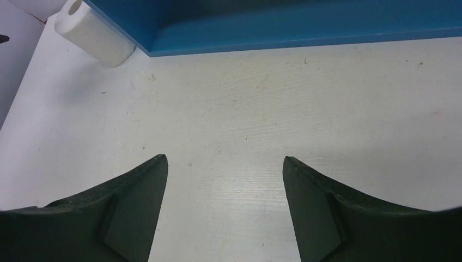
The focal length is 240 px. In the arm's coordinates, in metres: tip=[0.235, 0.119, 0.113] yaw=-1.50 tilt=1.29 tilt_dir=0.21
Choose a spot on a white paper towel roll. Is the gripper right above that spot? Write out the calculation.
White paper towel roll: pixel (79, 25)
Spot straight below the gripper: (276, 186)
Error right in the image ≈ -0.284 m
Error up in the image ≈ 0.268 m
Image right, in the arm's axes = (cos(yaw), sin(yaw)) = (cos(-1.50), sin(-1.50)) = (0.071, -0.997)
Image up, in the arm's axes = (-sin(yaw), cos(yaw)) = (0.997, 0.071)
Move = error right × image right + error up × image up = -0.284 × (0.071, -0.997) + 0.268 × (0.997, 0.071) = (0.247, 0.302) m
Target = tip + move = (0.235, 0.119) + (0.247, 0.302) = (0.482, 0.421) m
Distance to move = √(0.247² + 0.302²) = 0.390 m
Lined up (within 0.02 m)? 0.390 ≥ 0.02, so no
